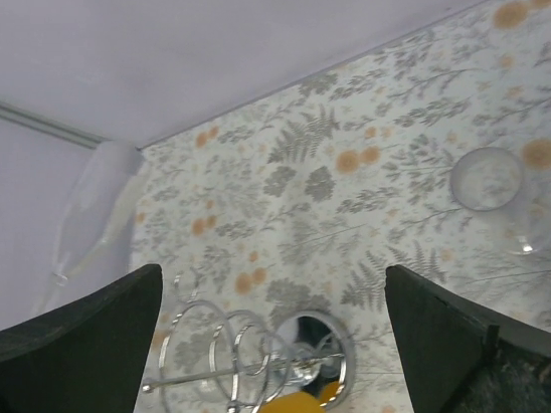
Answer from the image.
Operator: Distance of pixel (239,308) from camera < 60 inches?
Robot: Yes.
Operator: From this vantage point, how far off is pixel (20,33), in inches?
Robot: 25.1 inches.
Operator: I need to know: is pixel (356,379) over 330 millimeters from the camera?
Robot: Yes.
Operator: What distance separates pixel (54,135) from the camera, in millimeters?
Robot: 931 millimeters.
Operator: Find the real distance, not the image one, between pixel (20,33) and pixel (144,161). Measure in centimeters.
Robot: 42.5 centimeters.
